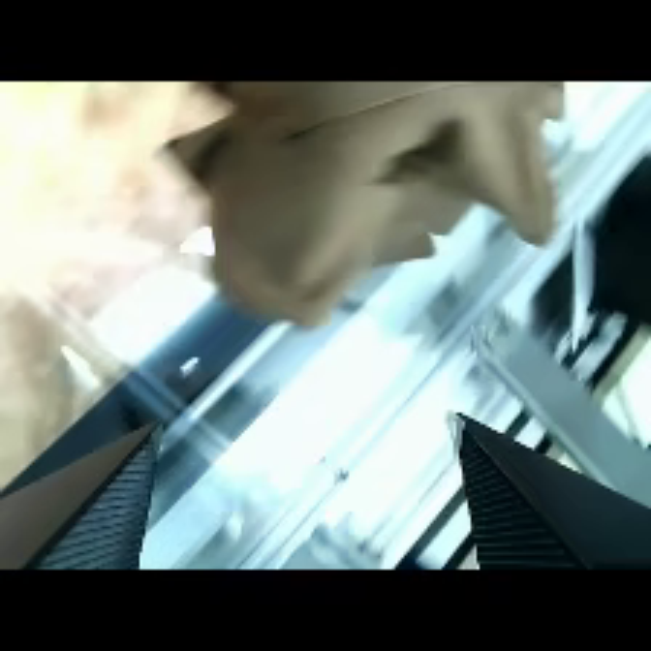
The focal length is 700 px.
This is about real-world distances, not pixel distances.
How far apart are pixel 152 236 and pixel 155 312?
3.6 cm

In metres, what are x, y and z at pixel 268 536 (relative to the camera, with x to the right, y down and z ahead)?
(-0.021, 0.120, 0.419)

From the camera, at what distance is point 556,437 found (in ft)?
1.36

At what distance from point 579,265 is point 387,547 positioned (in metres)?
0.26

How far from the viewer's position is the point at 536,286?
19.98 inches

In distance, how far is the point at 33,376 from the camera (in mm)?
262

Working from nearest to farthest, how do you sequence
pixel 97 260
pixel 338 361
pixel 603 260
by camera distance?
pixel 97 260, pixel 338 361, pixel 603 260

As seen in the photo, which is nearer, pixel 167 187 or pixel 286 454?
pixel 167 187

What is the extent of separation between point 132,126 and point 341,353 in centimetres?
18.7

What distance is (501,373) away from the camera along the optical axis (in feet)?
1.47

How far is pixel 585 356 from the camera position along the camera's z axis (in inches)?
25.89

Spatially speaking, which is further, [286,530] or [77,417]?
[286,530]

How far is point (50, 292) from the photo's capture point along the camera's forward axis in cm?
25.1

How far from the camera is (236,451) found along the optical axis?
0.36m

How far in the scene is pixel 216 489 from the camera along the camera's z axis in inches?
14.37

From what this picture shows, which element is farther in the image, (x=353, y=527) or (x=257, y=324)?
(x=353, y=527)

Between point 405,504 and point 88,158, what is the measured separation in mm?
381

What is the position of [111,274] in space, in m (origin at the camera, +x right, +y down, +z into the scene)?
(-0.073, -0.024, 0.267)

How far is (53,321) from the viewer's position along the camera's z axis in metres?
0.26

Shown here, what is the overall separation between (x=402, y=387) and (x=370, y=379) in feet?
0.14

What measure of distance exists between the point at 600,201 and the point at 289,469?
1.010ft

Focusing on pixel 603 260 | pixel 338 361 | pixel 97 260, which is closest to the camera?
pixel 97 260

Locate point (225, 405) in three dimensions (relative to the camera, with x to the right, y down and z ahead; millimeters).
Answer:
(-39, 34, 347)
